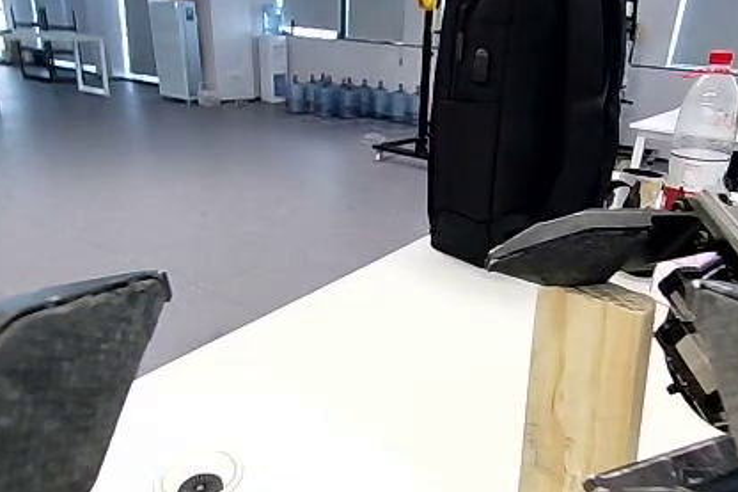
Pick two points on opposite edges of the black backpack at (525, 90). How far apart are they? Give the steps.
Real size ≈ 24.0 cm
Edges: (435, 83), (617, 98)
Size in the image = √((617 − 435)² + (98 − 83)²) = 183 px
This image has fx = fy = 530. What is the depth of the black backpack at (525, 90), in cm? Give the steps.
Distance = focal length × real size ÷ size in the image = 530 × 24.0 ÷ 183 = 69.5 cm
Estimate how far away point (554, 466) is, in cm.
19.1
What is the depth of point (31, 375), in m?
0.062
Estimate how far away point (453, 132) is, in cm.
72.5
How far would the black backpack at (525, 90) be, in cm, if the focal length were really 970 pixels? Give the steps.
Distance = focal length × real size ÷ size in the image = 970 × 24.0 ÷ 183 = 127.2 cm
